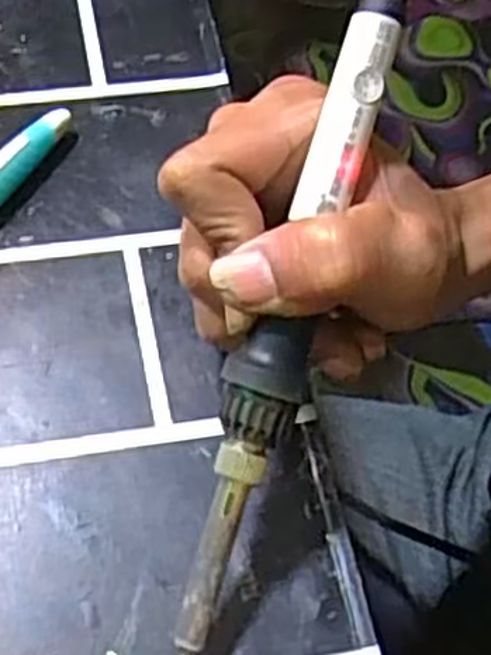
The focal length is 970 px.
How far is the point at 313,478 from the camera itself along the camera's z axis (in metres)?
0.294

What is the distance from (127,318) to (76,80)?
10.4 cm

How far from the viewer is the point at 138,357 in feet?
1.009

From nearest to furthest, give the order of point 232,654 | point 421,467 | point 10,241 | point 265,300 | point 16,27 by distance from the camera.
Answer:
point 265,300
point 232,654
point 10,241
point 16,27
point 421,467

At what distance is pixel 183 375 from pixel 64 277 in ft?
0.174

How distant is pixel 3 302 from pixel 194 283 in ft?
0.269

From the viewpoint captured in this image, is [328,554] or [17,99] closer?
[328,554]

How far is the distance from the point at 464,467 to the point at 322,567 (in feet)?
0.921

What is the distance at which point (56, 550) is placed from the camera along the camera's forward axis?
0.276m

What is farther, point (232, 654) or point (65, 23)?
point (65, 23)

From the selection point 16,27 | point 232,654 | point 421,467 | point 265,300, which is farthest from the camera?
point 421,467

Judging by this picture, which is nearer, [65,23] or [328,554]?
[328,554]

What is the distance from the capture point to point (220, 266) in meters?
0.241

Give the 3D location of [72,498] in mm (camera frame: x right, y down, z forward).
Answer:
(-50, 49, 283)

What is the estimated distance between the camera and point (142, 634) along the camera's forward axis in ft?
0.878

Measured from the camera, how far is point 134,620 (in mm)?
269

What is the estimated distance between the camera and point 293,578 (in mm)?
280

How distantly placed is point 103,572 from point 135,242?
110 millimetres

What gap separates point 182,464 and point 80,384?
40 millimetres

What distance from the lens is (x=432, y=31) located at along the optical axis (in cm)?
152.9

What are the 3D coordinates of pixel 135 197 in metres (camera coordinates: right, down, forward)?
(-0.038, -0.045, 0.336)

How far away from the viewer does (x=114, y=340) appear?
310mm

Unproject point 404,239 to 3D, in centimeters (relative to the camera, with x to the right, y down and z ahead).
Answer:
(3.9, -2.2, 24.5)
